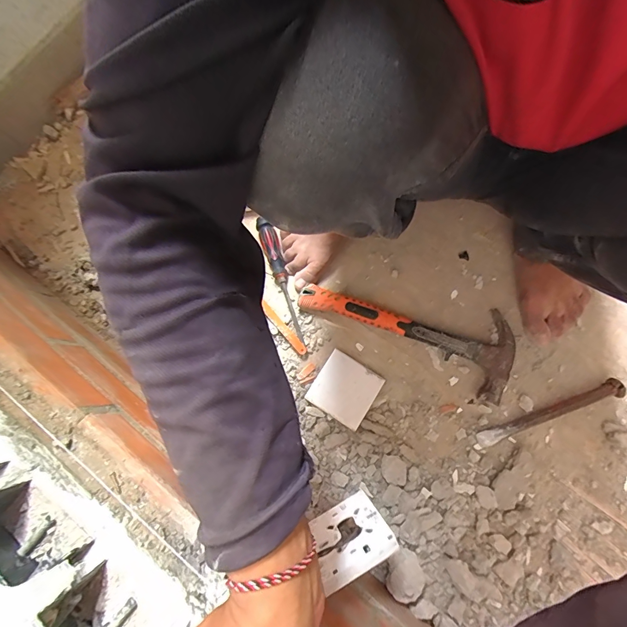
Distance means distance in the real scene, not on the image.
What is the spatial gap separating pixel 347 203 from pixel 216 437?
140 mm

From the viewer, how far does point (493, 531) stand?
1.538 feet

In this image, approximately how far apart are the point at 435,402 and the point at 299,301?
243 millimetres

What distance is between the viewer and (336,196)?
172 mm

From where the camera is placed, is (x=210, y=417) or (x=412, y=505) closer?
(x=210, y=417)

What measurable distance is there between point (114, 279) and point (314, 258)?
1.211 ft

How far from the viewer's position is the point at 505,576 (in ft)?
1.49

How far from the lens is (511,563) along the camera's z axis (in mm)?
457

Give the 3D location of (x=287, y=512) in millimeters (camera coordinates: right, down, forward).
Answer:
(-14, 109, 195)

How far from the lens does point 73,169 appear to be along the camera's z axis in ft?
1.95

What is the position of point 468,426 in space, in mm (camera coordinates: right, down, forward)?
(218, 158, 498)

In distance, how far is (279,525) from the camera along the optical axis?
18.9cm

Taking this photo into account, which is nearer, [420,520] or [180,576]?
[180,576]

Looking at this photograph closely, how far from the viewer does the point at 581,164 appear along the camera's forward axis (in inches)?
11.52

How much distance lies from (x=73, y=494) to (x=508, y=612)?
529 millimetres

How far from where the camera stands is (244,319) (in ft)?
0.71

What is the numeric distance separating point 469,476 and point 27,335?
0.57 meters

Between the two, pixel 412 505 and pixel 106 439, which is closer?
pixel 106 439

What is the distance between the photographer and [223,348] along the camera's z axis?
0.20 meters

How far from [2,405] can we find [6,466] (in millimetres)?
74

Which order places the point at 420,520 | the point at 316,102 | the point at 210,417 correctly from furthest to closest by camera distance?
1. the point at 420,520
2. the point at 210,417
3. the point at 316,102

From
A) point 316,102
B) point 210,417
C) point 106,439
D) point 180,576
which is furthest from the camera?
point 106,439

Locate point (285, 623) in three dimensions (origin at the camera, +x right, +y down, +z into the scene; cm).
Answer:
(-1.4, 15.7, 18.0)
